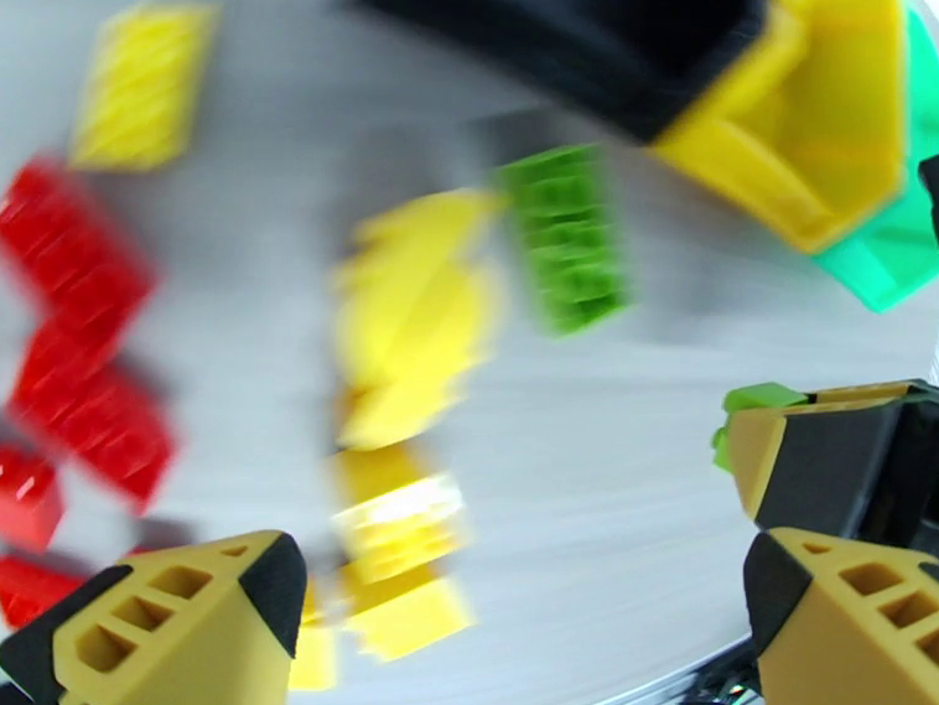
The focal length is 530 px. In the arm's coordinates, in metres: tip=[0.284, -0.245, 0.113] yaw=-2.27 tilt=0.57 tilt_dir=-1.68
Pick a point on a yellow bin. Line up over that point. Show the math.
Yellow bin: pixel (795, 135)
Going straight down, the gripper lands at: (402, 446)
Offset right in the image ≈ 0.222 m
Offset up in the image ≈ 0.125 m
Image right, in the arm's axes = (cos(yaw), sin(yaw)) = (cos(-2.27), sin(-2.27)) = (-0.644, -0.765)
Image up, in the arm's axes = (-sin(yaw), cos(yaw)) = (0.765, -0.644)
Move = offset right * image right + offset up * image up = 0.222 * (-0.644, -0.765) + 0.125 * (0.765, -0.644) = (-0.047, -0.250) m
Target = tip + move = (0.284, -0.245) + (-0.047, -0.250) = (0.237, -0.495) m
Length of the move = sqrt((-0.047)^2 + (-0.250)^2) = 0.254 m
Already lined up (within 0.02 m)? 0.254 >= 0.02, so no
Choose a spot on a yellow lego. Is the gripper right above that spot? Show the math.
Yellow lego: pixel (406, 611)
Going straight down, the gripper lands at: (402, 446)
Offset right in the image ≈ -0.003 m
Offset up in the image ≈ -0.069 m
Image right, in the arm's axes = (cos(yaw), sin(yaw)) = (cos(-2.27), sin(-2.27)) = (-0.644, -0.765)
Image up, in the arm's axes = (-sin(yaw), cos(yaw)) = (0.765, -0.644)
Move = offset right * image right + offset up * image up = -0.003 * (-0.644, -0.765) + (-0.069) * (0.765, -0.644) = (-0.051, 0.047) m
Target = tip + move = (0.284, -0.245) + (-0.051, 0.047) = (0.233, -0.198) m
Length of the move = sqrt((-0.051)^2 + 0.047^2) = 0.069 m
Lined up (within 0.02 m)? 0.069 >= 0.02, so no
